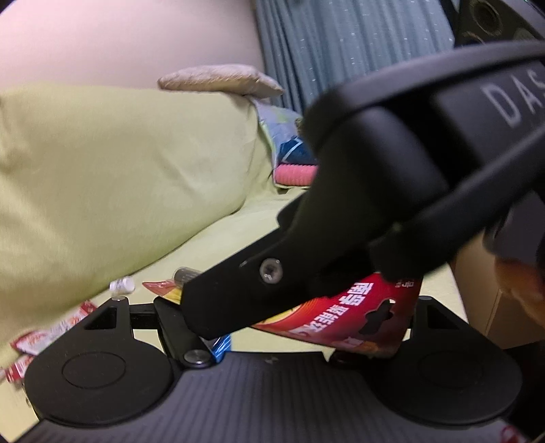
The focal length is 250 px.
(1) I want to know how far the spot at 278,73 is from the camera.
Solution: In this image, the depth of the spot at 278,73 is roughly 64.3 inches.
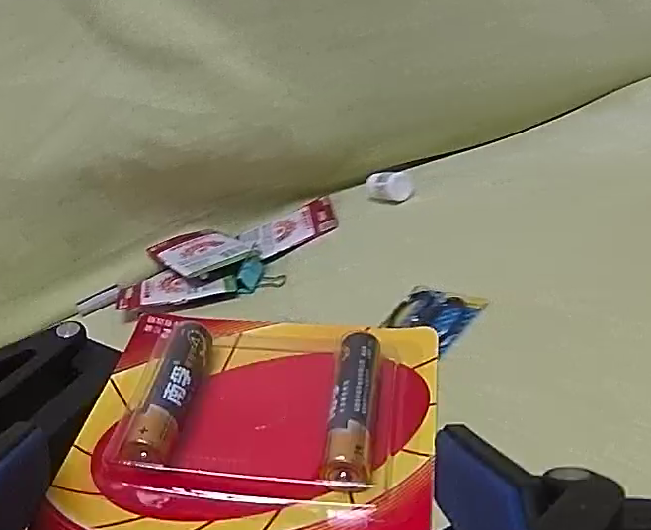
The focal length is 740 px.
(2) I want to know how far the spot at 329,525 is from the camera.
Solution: In this image, the depth of the spot at 329,525 is roughly 4.9 inches.
